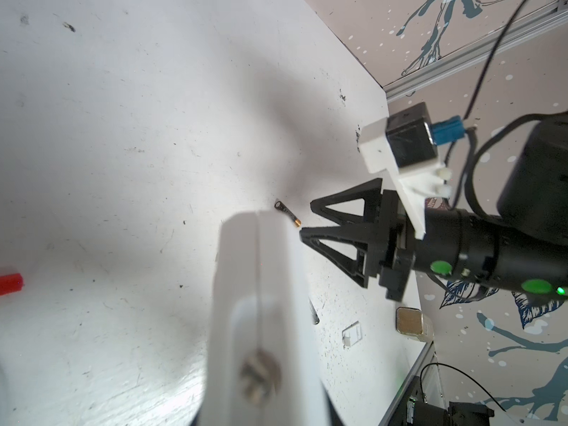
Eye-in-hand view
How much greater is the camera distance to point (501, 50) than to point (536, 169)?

about 50 cm

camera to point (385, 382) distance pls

about 46 cm

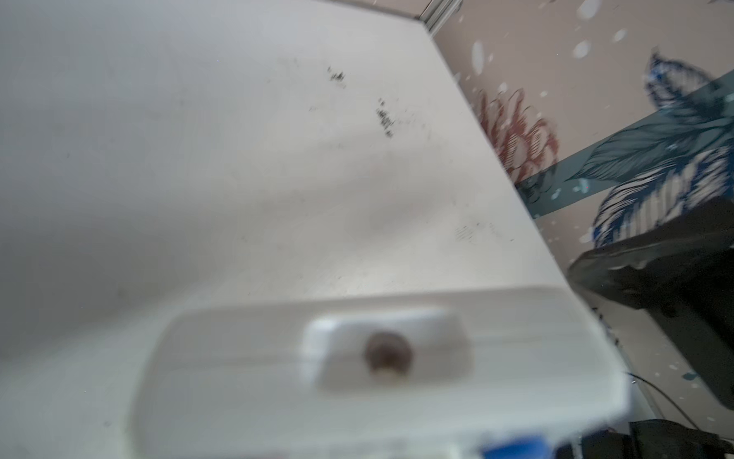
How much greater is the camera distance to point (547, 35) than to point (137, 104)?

about 27 cm

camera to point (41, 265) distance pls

about 18 cm

